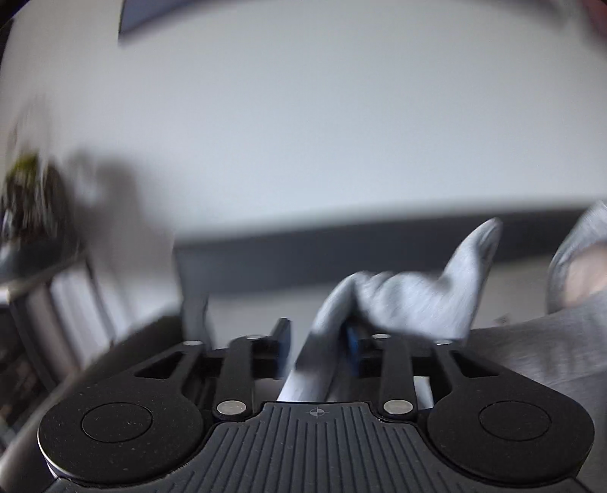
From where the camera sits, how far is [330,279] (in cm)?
51.2

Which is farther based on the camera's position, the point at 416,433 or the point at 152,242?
the point at 152,242

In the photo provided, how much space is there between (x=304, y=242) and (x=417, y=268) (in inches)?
8.24

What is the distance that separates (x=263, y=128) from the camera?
560 mm

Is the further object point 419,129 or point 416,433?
point 419,129

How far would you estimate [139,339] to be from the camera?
495 mm

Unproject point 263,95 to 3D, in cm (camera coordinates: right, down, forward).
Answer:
(-11.7, -36.6, 54.3)

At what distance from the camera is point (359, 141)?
0.542 meters

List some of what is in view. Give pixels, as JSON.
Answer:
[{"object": "grey garment", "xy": [417, 296]}, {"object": "side table", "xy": [47, 273]}]

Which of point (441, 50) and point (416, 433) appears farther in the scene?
point (441, 50)

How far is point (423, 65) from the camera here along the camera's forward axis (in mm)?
479

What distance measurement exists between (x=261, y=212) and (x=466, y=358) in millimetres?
560

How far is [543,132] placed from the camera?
0.462 m

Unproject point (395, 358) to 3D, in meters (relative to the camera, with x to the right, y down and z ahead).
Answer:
(0.026, 0.031, 0.086)

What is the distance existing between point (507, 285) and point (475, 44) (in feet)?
1.843

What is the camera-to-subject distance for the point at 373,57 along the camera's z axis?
0.491 meters

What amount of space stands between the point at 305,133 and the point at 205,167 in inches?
9.46

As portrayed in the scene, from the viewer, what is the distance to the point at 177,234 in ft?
2.061
